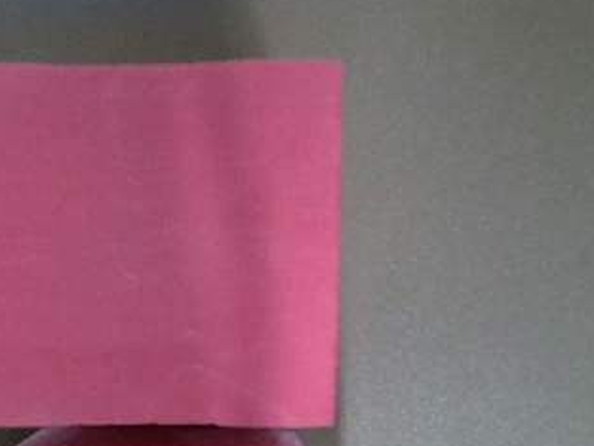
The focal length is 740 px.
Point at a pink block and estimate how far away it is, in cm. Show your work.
Pixel: (158, 199)
Edge pixels: (157, 65), (157, 422)
Size in the image = 422 - 65 = 357 px
Real size ≈ 5.7 cm
Depth = focal length × real size / size in the image = 740 × 5.7 / 357 = 11.8 cm
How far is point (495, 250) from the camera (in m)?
0.176
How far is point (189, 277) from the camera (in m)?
0.119
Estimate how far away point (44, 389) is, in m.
0.120
